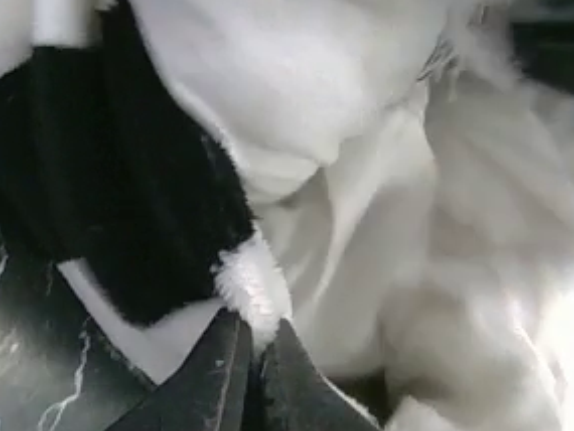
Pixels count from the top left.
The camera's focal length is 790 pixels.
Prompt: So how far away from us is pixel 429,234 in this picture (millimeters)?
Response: 194 mm

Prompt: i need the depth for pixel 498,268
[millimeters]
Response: 189 mm

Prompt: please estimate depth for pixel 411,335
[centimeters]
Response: 18.9 cm

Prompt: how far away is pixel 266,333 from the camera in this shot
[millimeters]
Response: 128 mm

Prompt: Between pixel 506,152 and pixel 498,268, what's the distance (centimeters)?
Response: 2.9 cm

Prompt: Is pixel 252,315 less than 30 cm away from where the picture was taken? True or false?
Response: True

